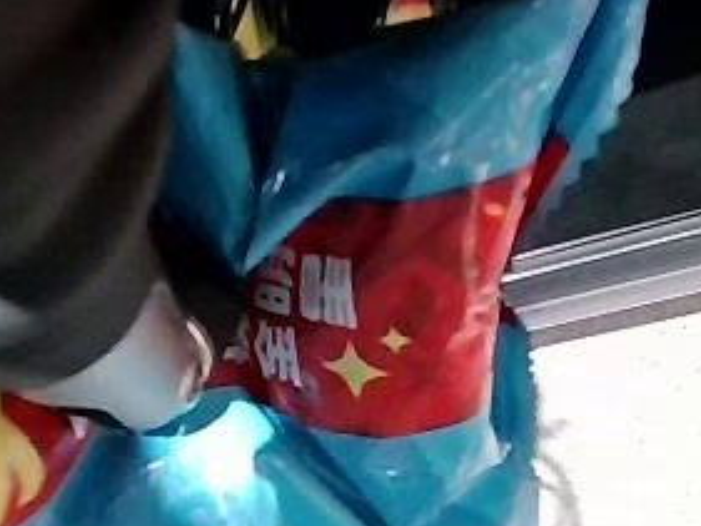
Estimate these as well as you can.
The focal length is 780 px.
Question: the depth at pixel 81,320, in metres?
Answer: 0.069 m.

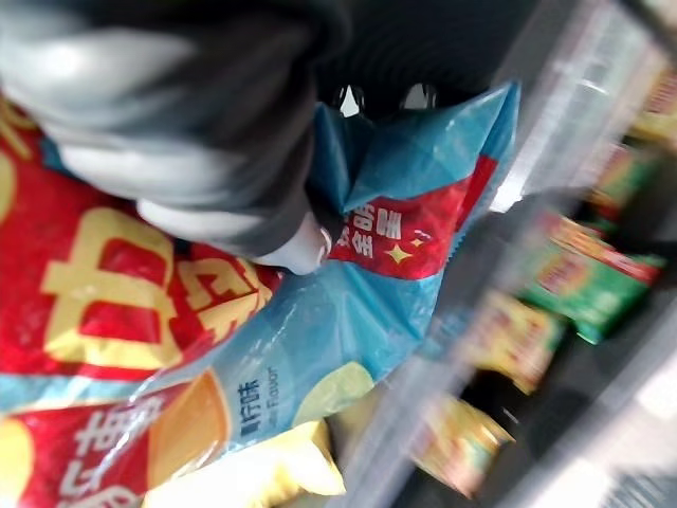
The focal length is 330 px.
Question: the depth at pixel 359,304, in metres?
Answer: 0.125 m.

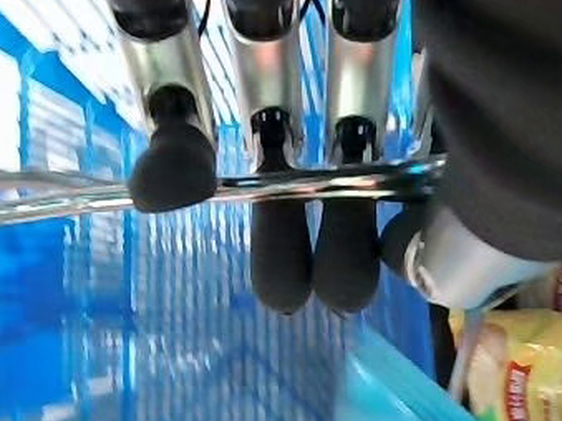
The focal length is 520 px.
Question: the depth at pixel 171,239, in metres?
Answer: 0.454 m.

